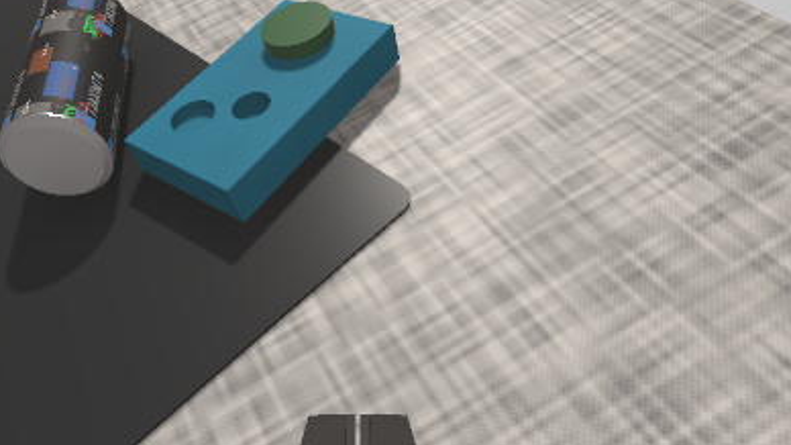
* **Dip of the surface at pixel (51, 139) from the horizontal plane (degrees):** 90°
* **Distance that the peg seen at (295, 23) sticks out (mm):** 9 millimetres
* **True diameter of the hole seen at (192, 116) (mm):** 25 millimetres
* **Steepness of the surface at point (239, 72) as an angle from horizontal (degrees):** 0°
